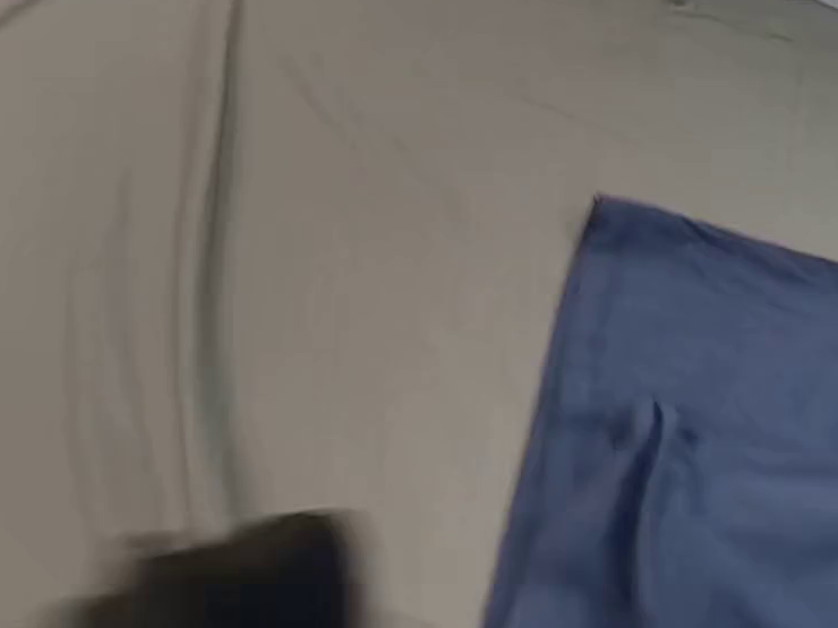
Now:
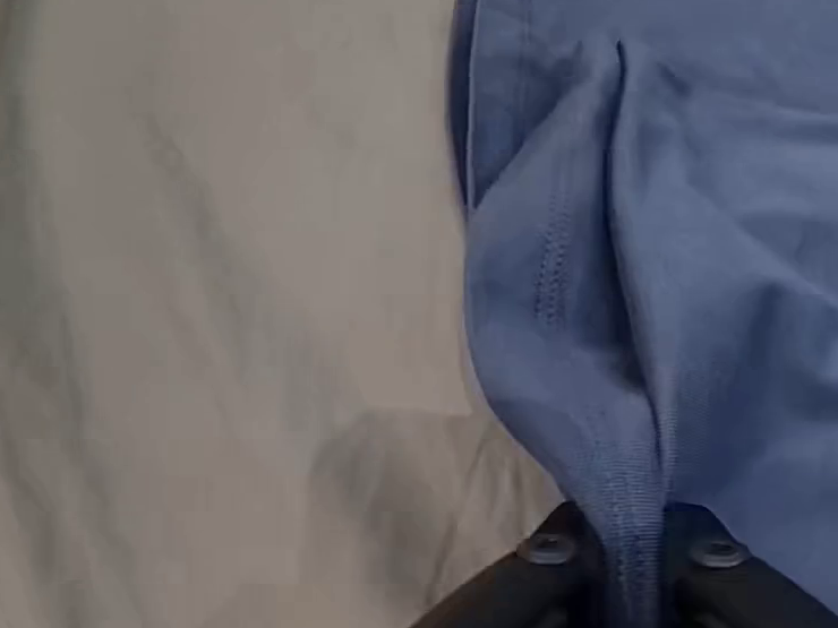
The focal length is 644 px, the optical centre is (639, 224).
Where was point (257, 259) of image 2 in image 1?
[424, 519]
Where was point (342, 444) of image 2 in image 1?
out of view
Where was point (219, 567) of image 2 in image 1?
out of view
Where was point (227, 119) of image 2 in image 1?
[397, 418]
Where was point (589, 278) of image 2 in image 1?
[621, 557]
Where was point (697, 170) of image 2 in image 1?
[692, 492]
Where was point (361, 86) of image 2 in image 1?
[486, 410]
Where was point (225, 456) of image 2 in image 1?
out of view
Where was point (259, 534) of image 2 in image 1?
out of view
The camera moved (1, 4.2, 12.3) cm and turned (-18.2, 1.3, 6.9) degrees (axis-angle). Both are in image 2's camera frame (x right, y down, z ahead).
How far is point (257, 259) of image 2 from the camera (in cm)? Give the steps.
Match in image 1: (424, 519)
Lens distortion: too large to triangulate
Estimated depth ≈ 14.1 cm
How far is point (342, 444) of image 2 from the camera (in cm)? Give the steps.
Match in image 1: out of view, so can't triangulate
Estimated depth ≈ 12.3 cm
